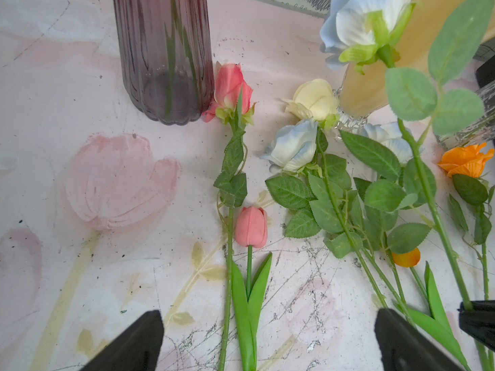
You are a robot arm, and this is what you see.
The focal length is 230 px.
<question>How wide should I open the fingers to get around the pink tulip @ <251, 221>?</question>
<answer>34 mm</answer>
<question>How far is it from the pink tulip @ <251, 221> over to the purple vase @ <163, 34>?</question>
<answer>178 mm</answer>
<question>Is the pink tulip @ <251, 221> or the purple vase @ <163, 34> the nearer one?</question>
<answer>the purple vase</answer>
